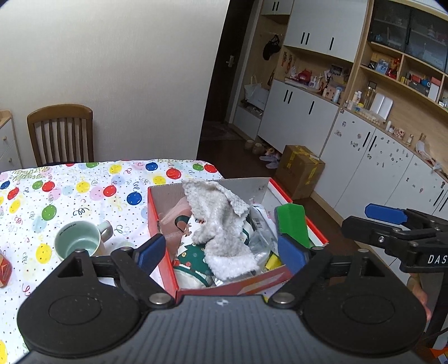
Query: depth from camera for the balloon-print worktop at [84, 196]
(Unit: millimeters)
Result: About 428mm
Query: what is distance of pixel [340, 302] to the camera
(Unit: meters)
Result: About 0.049m
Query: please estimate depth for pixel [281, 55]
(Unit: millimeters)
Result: About 2049mm
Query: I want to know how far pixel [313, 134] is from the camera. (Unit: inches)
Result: About 73.3in
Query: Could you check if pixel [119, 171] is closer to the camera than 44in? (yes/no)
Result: Yes
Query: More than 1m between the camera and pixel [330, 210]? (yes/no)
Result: Yes
